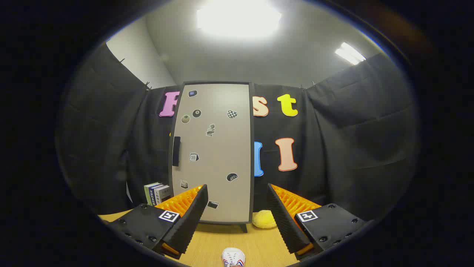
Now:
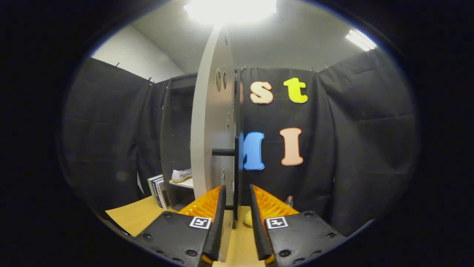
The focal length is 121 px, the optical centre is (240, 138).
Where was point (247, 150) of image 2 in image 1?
hidden
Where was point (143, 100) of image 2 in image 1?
[141, 107]
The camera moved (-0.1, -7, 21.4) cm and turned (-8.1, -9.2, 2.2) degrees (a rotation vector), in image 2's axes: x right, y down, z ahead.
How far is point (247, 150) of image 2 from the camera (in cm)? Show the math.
Match in image 1: hidden, so can't triangulate
Depth ≈ 75.6 cm
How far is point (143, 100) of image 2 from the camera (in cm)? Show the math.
Match in image 1: (141, 107)
Lens distortion: too large to triangulate
Depth ≈ 84.2 cm
